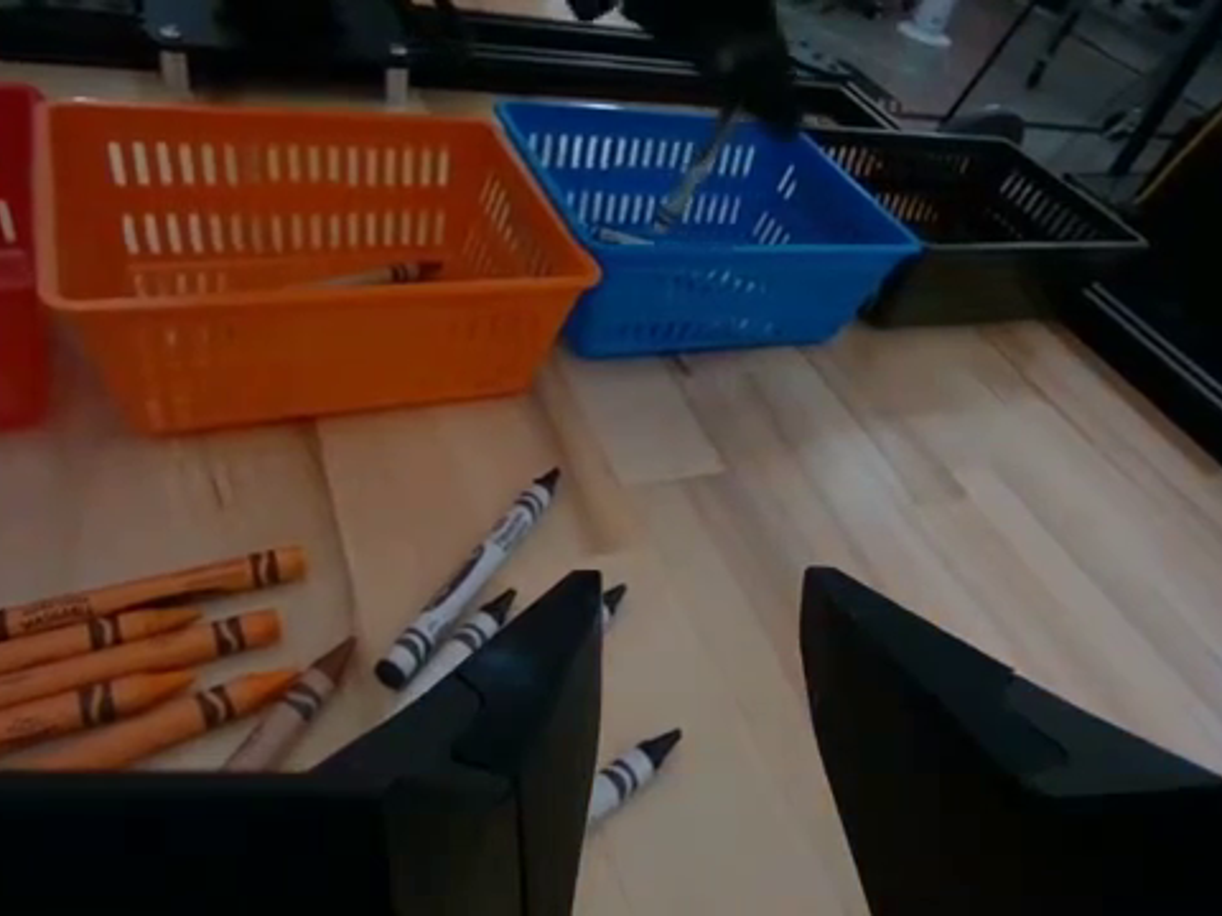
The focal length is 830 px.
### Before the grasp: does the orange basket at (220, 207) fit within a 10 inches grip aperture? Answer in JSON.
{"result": true}

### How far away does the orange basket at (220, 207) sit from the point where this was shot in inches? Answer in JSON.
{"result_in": 11.7}

